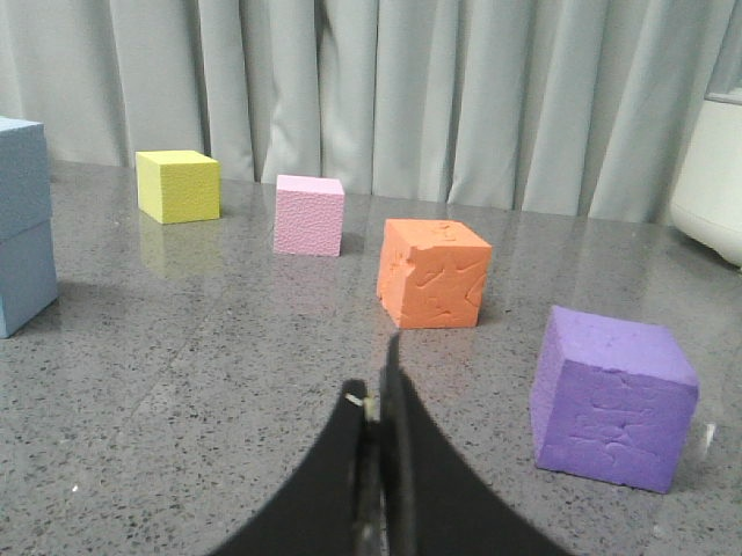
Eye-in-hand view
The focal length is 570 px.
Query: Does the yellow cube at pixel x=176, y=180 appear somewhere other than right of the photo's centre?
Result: yes
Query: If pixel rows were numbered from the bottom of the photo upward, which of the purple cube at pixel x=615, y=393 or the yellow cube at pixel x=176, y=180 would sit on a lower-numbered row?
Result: the purple cube
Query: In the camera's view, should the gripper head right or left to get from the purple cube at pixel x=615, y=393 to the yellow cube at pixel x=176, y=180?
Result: left
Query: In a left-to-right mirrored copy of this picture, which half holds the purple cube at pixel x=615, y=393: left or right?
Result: left
